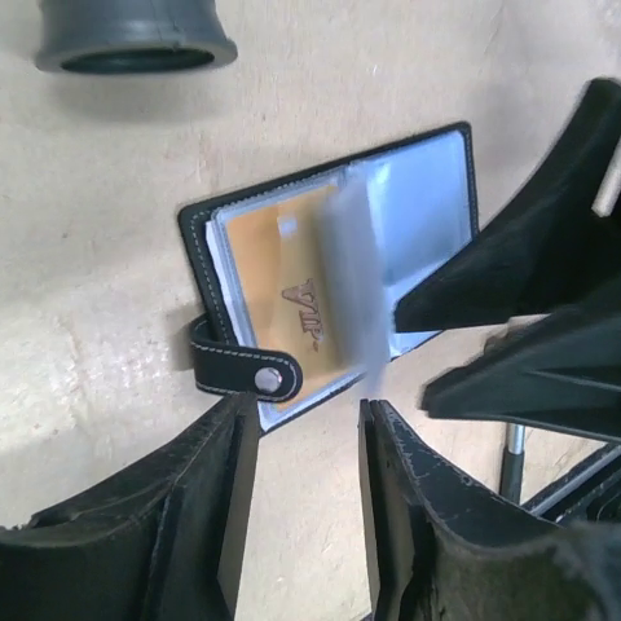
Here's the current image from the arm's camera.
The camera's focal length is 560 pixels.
Is the gold card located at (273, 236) sitting left or right of the fingertips?
[A] left
[B] right
A

Determine the left-right offset of the black card holder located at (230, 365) from the fingertips.
[A] left by 31 millimetres
[B] right by 31 millimetres
A

What is the forward (approach-axis) distance from the jaw tips to the black card holder?
[A] 41 millimetres
[B] 79 millimetres
A

distance from camera to the gold card?
[A] 223 millimetres
[B] 122 millimetres
A

